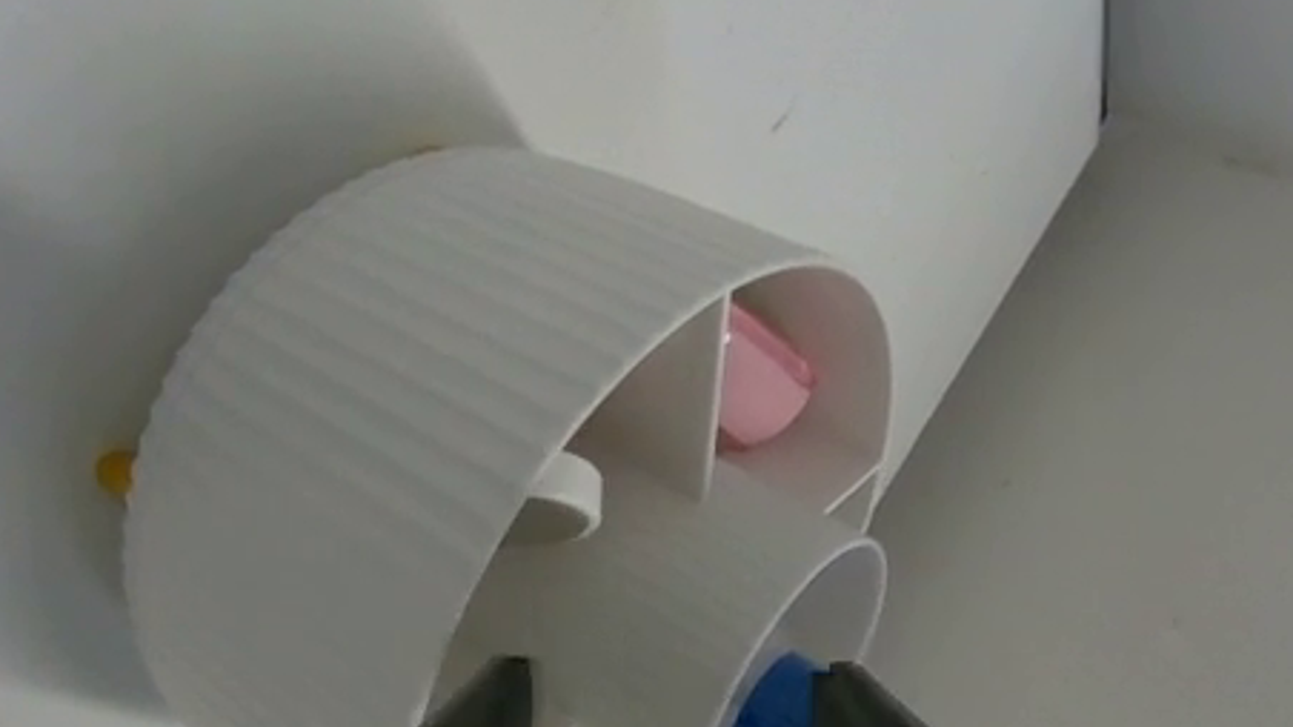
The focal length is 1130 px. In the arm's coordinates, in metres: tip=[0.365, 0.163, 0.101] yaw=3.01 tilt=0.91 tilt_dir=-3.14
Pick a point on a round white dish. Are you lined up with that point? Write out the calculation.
Round white dish: at (373, 450)
Going straight down, the gripper lands at: (143, 348)
Error right in the image ≈ -0.001 m
Error up in the image ≈ 0.011 m (measured parallel to the ground, though from here the point appears below the landing spot)
Image right, in the arm's axes = (cos(yaw), sin(yaw)) = (cos(3.01), sin(3.01)) = (-0.991, 0.131)
Image up, in the arm's axes = (-sin(yaw), cos(yaw)) = (-0.131, -0.991)
Move = error right × image right + error up × image up = -0.001 × (-0.991, 0.131) + 0.011 × (-0.131, -0.991) = (0.000, -0.011) m
New position = tip + move = (0.365, 0.163) + (0.000, -0.011) = (0.365, 0.152) m
Distance to move = √(0.000² + (-0.011)²) = 0.011 m
Lined up (within 0.02 m)? 0.011 < 0.02, so yes
